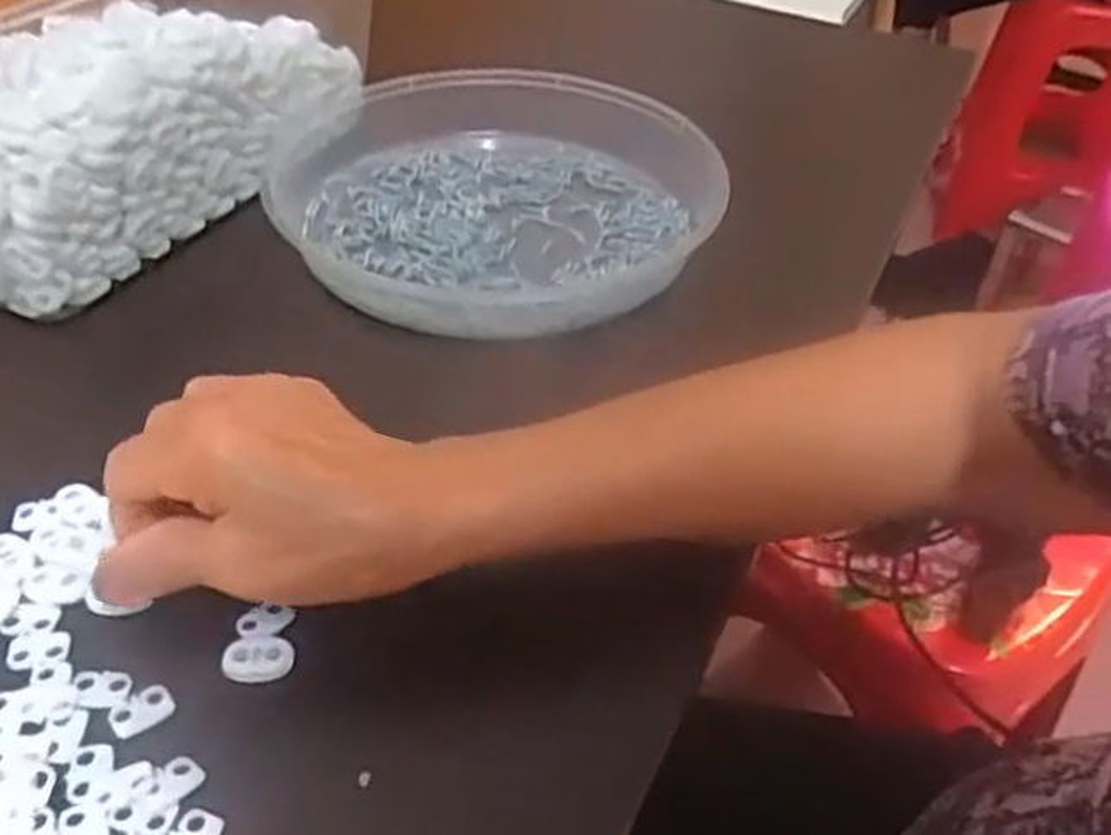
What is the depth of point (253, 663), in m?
0.33
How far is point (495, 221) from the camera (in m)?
0.52
